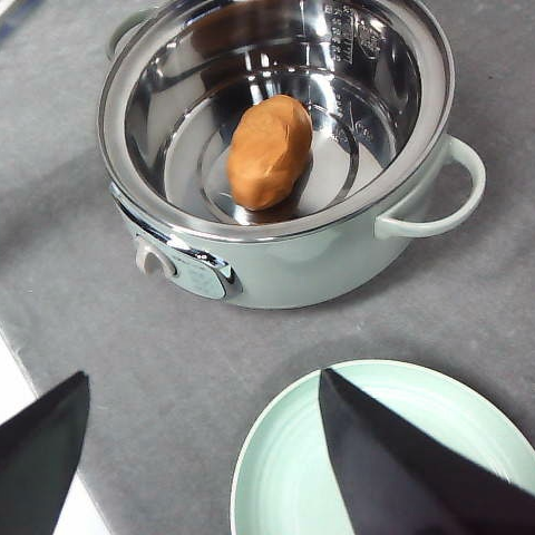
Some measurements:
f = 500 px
The orange-brown potato has a width of 60 mm.
From one end to the other, the orange-brown potato is roughly 88 mm.
The distance between the lens and the orange-brown potato is 360 mm.
